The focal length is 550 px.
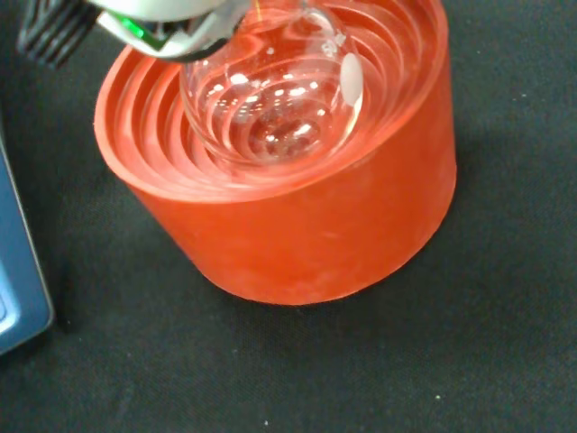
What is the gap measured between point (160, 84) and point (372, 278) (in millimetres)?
84

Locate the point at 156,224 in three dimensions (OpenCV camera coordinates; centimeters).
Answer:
(-4.6, 0.2, 18.9)

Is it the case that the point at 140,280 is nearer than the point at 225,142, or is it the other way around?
the point at 225,142

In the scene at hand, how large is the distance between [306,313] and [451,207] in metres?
0.053

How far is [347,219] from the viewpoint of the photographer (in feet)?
0.424

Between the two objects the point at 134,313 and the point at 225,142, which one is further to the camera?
the point at 134,313

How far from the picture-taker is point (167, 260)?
0.179 metres

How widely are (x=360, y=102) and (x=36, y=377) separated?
12.6 centimetres

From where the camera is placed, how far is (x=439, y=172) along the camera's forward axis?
14.4 centimetres

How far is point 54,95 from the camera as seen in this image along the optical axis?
0.243m

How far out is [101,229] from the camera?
0.194m

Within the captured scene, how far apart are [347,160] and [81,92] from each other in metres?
0.163

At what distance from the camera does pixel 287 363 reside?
0.150m

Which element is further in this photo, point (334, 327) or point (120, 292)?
point (120, 292)

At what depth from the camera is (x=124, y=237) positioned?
18.9cm

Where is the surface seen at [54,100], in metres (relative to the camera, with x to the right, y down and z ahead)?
(-0.102, -0.051, 0.241)

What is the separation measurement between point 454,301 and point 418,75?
2.35 inches

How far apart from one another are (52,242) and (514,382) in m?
0.155

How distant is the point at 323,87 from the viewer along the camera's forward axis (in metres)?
0.144

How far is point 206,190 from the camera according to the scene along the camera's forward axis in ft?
0.439

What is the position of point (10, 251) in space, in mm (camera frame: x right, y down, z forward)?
(-80, 10, 159)
